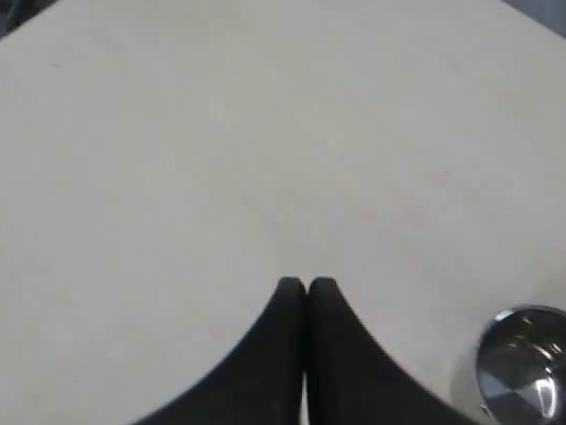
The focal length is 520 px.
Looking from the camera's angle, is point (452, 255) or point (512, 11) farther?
point (512, 11)

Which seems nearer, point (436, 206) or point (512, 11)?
point (436, 206)

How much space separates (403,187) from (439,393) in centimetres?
13.9

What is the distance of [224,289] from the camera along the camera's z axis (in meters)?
0.369

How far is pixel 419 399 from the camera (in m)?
0.071

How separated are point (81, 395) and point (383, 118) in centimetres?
29.0

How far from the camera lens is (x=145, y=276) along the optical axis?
1.254 ft

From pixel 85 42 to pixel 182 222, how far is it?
0.696ft

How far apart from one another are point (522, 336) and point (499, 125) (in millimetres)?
168

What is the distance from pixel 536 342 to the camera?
28.0 cm

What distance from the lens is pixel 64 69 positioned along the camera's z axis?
47.0cm

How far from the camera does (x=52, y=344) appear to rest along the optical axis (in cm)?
37.5

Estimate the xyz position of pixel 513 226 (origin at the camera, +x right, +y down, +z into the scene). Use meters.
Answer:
(0.156, 0.009, 0.353)

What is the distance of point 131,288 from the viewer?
1.248 feet

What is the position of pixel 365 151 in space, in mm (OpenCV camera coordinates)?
(62, -47, 392)

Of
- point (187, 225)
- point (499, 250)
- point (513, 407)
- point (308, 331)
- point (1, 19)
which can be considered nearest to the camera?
point (308, 331)

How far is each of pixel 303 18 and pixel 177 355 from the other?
0.967 ft

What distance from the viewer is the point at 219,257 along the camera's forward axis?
1.243 ft

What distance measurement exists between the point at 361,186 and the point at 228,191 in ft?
0.331

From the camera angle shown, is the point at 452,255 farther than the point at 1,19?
No

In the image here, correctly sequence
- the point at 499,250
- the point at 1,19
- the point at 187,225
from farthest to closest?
the point at 1,19
the point at 187,225
the point at 499,250

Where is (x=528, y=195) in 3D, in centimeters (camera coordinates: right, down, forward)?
(16.9, -1.2, 36.0)

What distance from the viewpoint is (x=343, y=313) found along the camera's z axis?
0.099 meters
